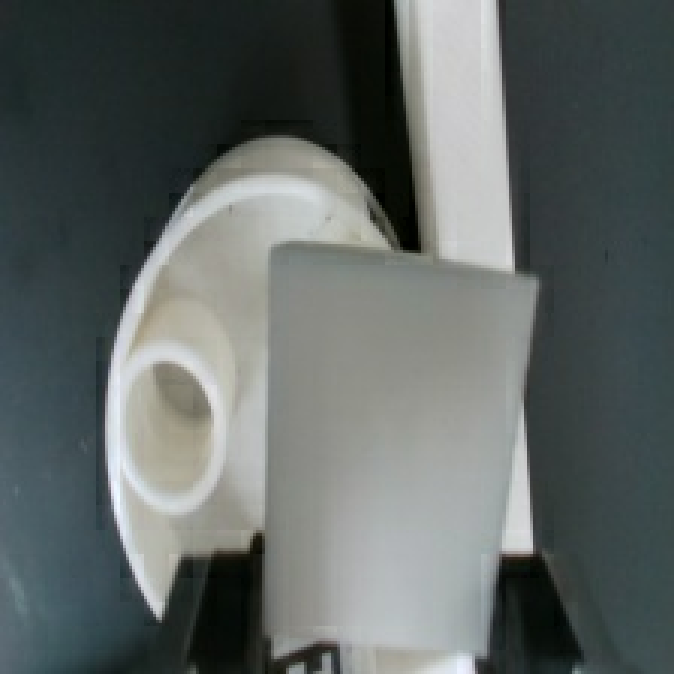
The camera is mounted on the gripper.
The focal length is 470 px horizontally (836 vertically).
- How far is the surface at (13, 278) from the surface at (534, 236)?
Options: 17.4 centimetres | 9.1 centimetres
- 17.4 centimetres
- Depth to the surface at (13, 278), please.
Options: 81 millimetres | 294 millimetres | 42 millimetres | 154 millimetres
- 154 millimetres
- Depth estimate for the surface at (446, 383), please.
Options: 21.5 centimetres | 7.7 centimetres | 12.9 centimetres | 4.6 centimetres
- 7.7 centimetres
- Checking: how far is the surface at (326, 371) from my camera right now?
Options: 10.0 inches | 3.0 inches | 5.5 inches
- 3.0 inches
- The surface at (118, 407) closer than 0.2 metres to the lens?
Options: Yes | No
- Yes
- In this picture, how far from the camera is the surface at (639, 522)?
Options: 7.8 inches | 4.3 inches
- 7.8 inches
